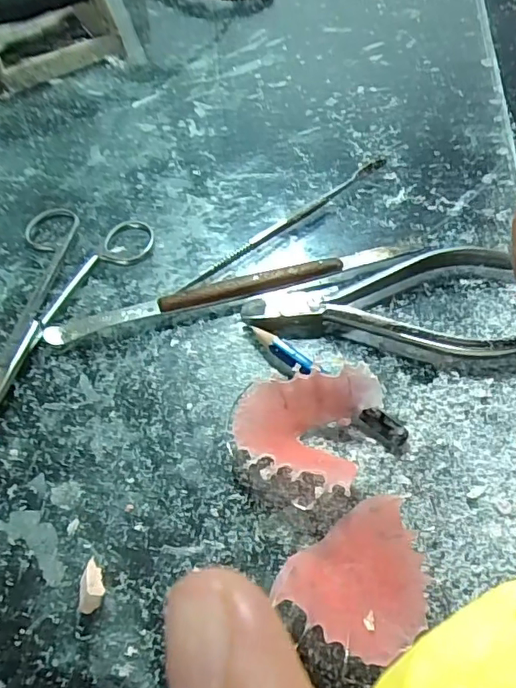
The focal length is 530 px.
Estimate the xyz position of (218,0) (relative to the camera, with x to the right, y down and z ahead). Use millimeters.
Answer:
(-31, -271, 421)

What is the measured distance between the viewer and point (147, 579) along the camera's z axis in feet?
0.565

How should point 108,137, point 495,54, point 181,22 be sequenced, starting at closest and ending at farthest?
point 108,137 < point 495,54 < point 181,22

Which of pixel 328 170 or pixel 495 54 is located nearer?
pixel 328 170

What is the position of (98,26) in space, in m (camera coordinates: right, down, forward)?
(-0.112, -0.222, 0.373)

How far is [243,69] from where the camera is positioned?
1.195 ft

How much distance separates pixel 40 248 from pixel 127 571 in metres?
0.164

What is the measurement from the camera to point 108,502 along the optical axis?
188 mm

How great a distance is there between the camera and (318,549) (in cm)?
16.9

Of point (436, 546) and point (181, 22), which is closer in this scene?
point (436, 546)

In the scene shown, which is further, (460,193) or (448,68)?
(448,68)

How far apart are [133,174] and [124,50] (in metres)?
0.143

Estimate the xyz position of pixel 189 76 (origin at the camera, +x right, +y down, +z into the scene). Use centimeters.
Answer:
(-4.7, -18.2, 36.2)

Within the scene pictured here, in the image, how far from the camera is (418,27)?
0.389m

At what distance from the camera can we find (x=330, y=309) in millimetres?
226

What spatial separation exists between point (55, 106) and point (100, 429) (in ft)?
0.795

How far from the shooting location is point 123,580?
172mm

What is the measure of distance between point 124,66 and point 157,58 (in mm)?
26

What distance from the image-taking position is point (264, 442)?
0.190 metres

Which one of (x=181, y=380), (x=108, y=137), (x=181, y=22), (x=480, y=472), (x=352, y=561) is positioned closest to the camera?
(x=352, y=561)

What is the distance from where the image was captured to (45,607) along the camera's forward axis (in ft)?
0.552

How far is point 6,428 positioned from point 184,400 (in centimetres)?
6.9

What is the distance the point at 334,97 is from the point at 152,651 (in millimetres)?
316
